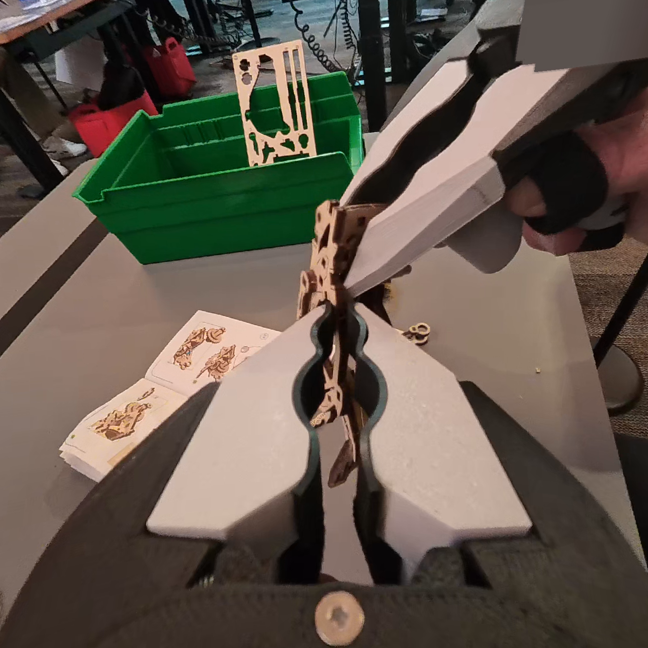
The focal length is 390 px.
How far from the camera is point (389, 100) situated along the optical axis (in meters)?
2.344

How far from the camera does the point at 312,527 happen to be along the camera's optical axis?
0.250 m

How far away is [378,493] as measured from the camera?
6.7cm

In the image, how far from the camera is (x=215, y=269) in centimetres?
46.2

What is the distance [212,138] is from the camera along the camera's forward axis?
0.572 meters

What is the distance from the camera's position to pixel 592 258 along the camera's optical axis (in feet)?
4.164

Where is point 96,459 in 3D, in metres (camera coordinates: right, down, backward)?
(-0.164, 0.100, -0.288)

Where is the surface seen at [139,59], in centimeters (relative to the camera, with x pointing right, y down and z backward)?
(-127.1, -182.4, -292.2)

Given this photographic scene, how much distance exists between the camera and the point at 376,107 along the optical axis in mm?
1683

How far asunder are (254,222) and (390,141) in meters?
0.296

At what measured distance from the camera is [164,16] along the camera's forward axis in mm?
3187

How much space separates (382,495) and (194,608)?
33mm

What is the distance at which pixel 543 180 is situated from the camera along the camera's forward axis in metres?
0.135

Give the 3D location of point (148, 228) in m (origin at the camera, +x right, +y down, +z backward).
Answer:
(-0.190, -0.102, -0.447)

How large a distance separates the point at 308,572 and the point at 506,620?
224 millimetres
